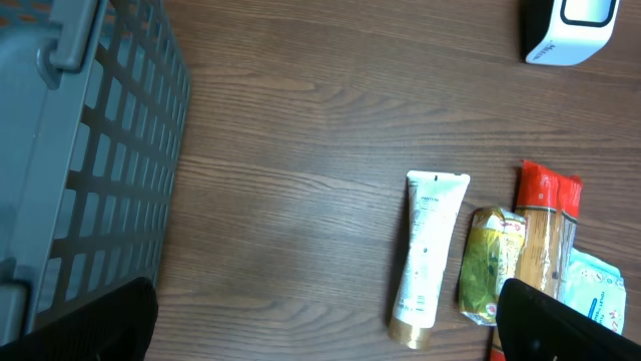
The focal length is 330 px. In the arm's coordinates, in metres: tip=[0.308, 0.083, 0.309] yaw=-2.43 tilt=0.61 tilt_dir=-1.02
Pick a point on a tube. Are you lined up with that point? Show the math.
Tube: at (435, 189)
Spot straight below the gripper: (293, 244)
Gap right in the picture ≈ 0.170 m
Gap up in the picture ≈ 0.069 m
Picture right, in the arm's axes = (cos(yaw), sin(yaw)) = (cos(-2.43), sin(-2.43)) = (-0.757, -0.653)
Picture up, in the arm's axes = (-sin(yaw), cos(yaw)) = (0.653, -0.757)
Move = gap right * picture right + gap up * picture up = 0.170 * (-0.757, -0.653) + 0.069 * (0.653, -0.757) = (-0.084, -0.163) m
New position = tip + move = (0.308, 0.083) + (-0.084, -0.163) = (0.224, -0.080) m
Distance to move = sqrt((-0.084)^2 + (-0.163)^2) = 0.183 m
Lined up (within 0.02 m)? 0.183 >= 0.02, so no
